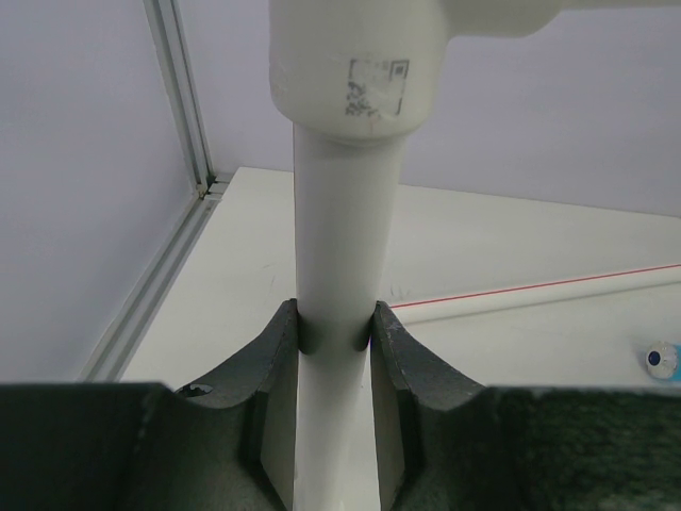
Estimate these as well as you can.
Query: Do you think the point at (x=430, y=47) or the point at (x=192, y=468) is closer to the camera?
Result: The point at (x=192, y=468).
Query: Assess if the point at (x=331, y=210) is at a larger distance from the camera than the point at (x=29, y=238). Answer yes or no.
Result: No.
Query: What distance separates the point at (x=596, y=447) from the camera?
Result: 3.2 cm.
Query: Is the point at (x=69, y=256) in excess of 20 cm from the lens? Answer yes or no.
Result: Yes.
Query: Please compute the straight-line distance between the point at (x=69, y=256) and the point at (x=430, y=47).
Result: 47.0 cm.
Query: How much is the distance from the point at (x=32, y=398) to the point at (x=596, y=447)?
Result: 4.5 cm.
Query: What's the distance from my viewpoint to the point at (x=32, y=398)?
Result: 3.4 cm.
